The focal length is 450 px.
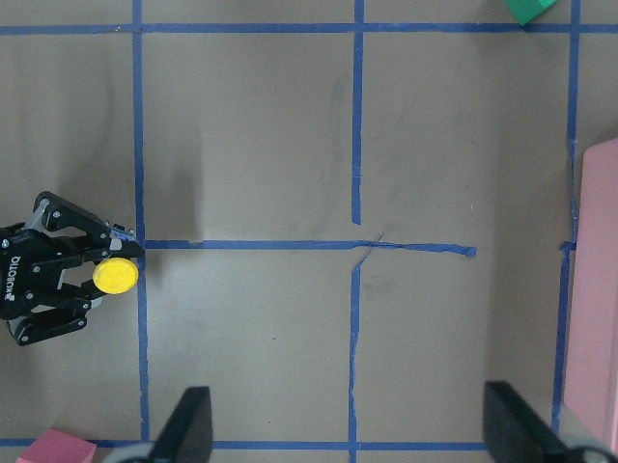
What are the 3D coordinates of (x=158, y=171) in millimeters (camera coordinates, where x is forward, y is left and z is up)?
(500, 169, 69)

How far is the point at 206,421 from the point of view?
0.140m

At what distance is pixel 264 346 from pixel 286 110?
26.7 centimetres

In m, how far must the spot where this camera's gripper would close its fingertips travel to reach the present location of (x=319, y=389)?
0.375

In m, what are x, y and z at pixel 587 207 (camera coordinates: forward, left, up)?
(0.480, -0.298, 0.027)

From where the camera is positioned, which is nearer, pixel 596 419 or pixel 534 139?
pixel 596 419

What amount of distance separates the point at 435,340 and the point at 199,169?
12.91 inches

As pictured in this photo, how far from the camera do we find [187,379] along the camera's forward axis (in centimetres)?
51.7

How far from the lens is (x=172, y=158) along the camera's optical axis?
499mm

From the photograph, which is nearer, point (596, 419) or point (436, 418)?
point (596, 419)

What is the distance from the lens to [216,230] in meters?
0.504

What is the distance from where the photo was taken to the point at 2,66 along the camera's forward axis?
494 millimetres

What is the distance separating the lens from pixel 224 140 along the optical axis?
497 mm

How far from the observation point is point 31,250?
369 millimetres

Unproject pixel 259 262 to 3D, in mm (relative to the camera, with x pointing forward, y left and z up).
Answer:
(506, 57, -34)

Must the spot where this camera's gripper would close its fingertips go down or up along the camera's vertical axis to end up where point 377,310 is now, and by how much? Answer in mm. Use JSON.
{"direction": "down", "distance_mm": 30}

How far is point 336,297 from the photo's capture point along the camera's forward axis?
508 millimetres

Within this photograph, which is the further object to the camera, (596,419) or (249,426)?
(249,426)

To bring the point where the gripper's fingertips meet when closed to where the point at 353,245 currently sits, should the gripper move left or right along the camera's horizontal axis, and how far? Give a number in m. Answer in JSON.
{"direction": "right", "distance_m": 0.037}

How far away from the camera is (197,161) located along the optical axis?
499 millimetres

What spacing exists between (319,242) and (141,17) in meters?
0.314

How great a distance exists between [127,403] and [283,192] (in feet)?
1.001

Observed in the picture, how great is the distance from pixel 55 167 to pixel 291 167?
0.264 metres

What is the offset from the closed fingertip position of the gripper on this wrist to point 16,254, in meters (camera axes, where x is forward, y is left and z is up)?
(0.202, 0.250, 0.041)

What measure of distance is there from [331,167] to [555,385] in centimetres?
35.7
